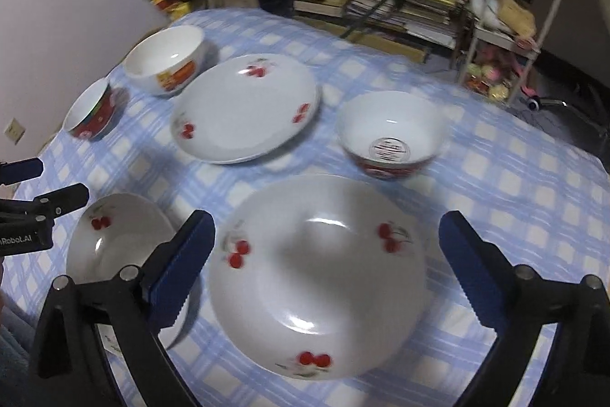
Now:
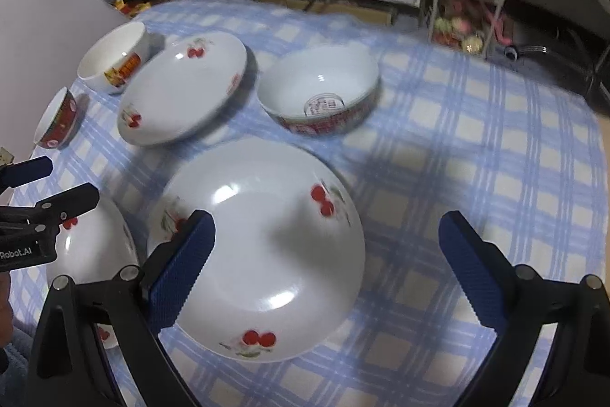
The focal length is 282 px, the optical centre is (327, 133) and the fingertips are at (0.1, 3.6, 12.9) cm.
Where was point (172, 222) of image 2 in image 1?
[232, 244]
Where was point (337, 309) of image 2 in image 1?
[394, 337]
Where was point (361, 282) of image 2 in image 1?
[418, 316]
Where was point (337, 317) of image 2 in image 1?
[394, 345]
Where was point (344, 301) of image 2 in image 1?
[401, 331]
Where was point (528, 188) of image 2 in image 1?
[552, 239]
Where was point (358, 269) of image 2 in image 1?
[416, 303]
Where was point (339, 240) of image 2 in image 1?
[401, 275]
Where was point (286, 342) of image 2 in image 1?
[342, 364]
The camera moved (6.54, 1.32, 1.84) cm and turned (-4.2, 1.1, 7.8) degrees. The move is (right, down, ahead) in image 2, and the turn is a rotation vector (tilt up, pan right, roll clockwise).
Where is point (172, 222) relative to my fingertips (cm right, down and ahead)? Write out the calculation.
Same point in image 1: (232, 244)
Lens distortion: too large to triangulate
Depth: about 22.4 cm
Right of the camera: about -14.3 cm
Down from the camera: about 8.3 cm
From the fingertips = (right, down, depth) - fingertips = (-14.3, 8.3, 22.4) - (0.1, 3.6, 12.9) = (-14.4, 4.7, 9.5) cm
Between the fingers? no
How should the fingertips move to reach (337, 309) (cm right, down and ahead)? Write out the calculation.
Same point in image 1: (394, 337)
Lens distortion: too large to triangulate
Depth: about 17.5 cm
Right of the camera: about 0.7 cm
Down from the camera: about 12.6 cm
From the fingertips = (right, down, depth) - fingertips = (0.7, 12.6, 17.5) - (0.1, 3.6, 12.9) = (0.6, 9.0, 4.6) cm
Between the fingers? no
